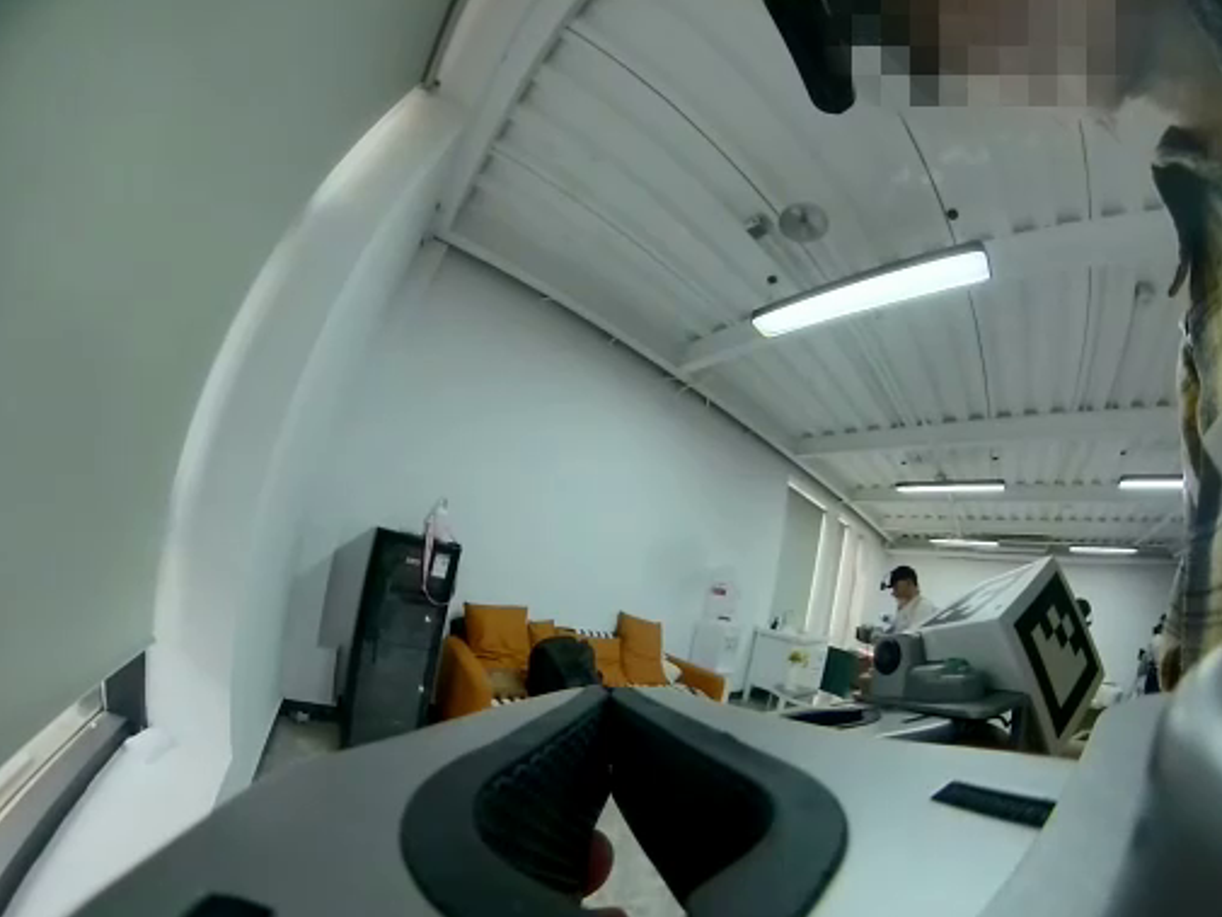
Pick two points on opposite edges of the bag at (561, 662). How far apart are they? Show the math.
Physical size: about 33.2 cm
Endpoints: (528, 668), (597, 657)
Size in pixels = sqrt((597 - 528)^2 + (668 - 657)^2) = 70 px
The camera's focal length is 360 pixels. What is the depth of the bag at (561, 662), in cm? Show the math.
Distance from the camera = focal length * physical size / size in pixels = 360 * 33.2 / 70 = 170.7 cm
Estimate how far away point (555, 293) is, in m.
2.01
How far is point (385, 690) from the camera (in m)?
1.33
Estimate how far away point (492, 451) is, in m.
1.95
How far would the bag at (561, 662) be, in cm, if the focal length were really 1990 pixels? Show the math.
Distance from the camera = focal length * physical size / size in pixels = 1990 * 33.2 / 70 = 943.8 cm
